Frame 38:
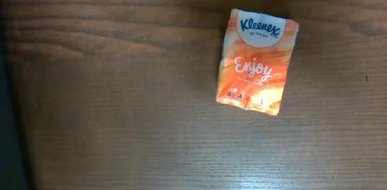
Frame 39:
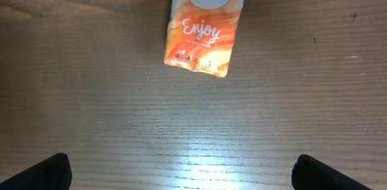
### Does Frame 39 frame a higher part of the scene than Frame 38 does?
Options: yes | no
no

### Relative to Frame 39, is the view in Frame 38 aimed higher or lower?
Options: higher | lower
higher

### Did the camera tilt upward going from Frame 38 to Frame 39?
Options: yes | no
no

